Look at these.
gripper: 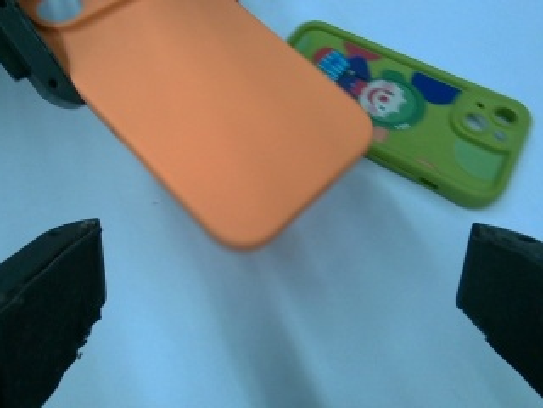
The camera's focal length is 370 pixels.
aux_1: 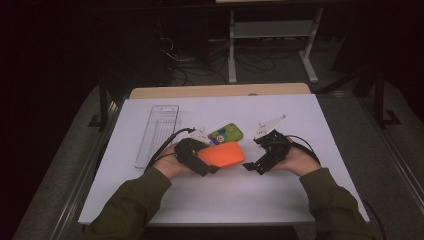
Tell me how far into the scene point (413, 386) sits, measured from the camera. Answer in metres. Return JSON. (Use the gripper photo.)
{"result_m": 0.167}

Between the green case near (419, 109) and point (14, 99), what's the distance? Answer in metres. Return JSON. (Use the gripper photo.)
{"result_m": 0.255}

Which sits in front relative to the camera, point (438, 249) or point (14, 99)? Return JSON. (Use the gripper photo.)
{"result": "point (438, 249)"}

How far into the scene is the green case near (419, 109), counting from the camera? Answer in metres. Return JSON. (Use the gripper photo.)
{"result_m": 0.221}

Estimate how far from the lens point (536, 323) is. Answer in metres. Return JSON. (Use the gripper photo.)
{"result_m": 0.074}

